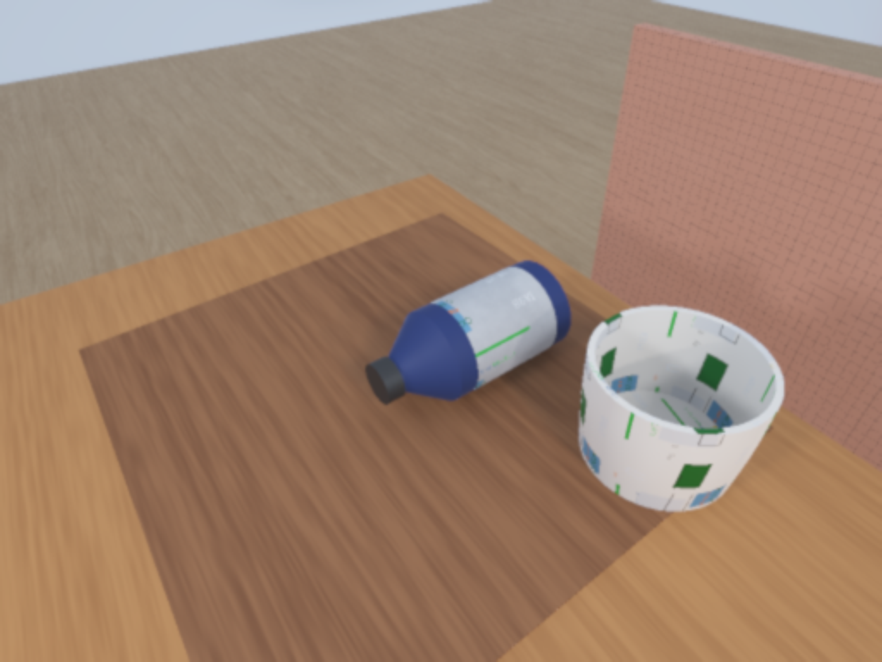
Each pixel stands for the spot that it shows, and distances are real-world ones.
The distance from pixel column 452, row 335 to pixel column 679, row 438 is 14.9 centimeters.
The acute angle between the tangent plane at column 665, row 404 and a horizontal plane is 2°.
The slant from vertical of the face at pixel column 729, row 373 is 3°.
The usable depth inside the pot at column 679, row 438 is 7.0 centimeters.
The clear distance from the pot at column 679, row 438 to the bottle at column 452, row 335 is 4.4 centimeters.
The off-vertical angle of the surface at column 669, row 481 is 4°.
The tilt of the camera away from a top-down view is 50°.
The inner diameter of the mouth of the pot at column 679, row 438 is 9.9 centimeters.
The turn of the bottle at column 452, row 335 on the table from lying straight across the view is 36°.
